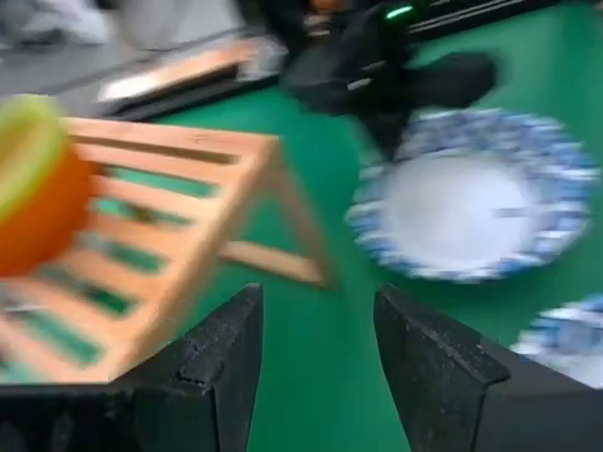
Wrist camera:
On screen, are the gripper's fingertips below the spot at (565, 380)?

No.

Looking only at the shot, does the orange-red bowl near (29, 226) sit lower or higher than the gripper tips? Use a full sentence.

The orange-red bowl near (29, 226) is higher in the shot.

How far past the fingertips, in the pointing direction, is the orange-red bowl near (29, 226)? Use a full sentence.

The orange-red bowl near (29, 226) lies ahead of the gripper tips, along the gripper axis, by 12.2 centimetres.

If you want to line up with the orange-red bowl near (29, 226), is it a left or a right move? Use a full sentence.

Relative to the gripper, the orange-red bowl near (29, 226) is on the left.

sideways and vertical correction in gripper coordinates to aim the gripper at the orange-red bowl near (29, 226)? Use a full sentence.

Aligning the claw with the orange-red bowl near (29, 226) in the tool frame takes 15.6 centimetres to the left and 2.2 centimetres down.

